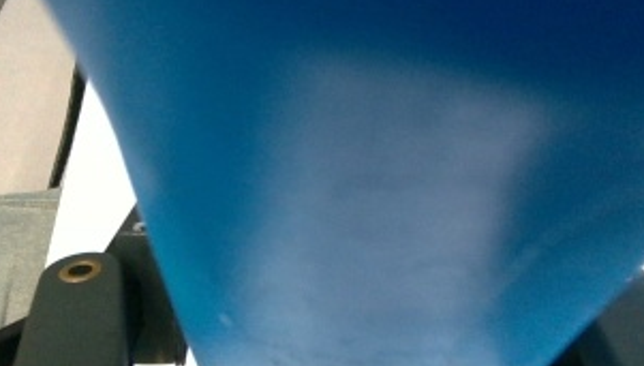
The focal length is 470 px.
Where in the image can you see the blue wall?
(407, 172)

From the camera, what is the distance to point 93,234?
0.647ft

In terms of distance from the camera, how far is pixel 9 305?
28.7 centimetres

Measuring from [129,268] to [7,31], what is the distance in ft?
4.960

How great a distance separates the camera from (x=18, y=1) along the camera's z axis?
130.5cm

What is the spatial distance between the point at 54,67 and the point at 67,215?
3.838ft

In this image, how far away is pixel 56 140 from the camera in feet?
3.329

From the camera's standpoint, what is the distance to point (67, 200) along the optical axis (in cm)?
20.6

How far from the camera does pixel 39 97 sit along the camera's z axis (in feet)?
3.565

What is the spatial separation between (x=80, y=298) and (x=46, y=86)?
50.01 inches

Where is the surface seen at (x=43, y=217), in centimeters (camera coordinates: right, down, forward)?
(-20.6, 2.6, 32.5)

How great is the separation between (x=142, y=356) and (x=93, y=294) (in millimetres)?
16

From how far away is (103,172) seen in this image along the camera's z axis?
0.709ft

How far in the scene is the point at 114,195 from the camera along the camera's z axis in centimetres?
20.9

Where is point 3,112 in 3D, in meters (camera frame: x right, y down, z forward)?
(-0.780, -0.172, 1.050)
